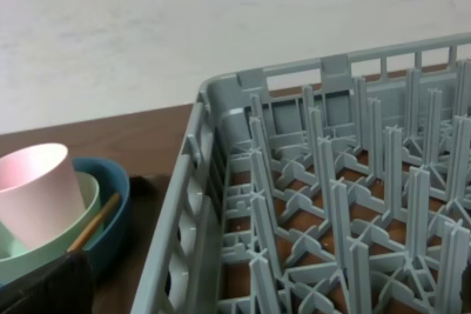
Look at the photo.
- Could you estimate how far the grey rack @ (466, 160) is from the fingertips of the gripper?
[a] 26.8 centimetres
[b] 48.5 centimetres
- [a]
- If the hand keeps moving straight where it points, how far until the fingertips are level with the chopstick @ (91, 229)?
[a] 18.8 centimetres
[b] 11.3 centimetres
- [a]
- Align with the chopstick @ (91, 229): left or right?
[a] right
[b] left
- [b]
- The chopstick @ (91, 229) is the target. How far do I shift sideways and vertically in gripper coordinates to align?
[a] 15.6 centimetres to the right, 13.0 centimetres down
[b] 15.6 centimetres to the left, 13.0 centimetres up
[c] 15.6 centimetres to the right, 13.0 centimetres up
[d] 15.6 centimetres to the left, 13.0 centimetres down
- [d]
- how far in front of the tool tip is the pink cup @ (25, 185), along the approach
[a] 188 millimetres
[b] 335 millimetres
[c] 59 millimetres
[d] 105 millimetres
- [a]
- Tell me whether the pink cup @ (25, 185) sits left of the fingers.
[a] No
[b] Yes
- [b]
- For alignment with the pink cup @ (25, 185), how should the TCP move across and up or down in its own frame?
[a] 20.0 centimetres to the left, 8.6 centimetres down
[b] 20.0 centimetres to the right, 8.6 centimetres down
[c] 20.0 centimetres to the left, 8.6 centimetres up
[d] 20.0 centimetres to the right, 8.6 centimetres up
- [a]
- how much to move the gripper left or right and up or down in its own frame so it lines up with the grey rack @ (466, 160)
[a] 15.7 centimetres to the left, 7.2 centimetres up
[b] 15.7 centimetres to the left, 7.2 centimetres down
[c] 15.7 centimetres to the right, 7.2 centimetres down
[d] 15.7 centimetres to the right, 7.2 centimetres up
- [c]
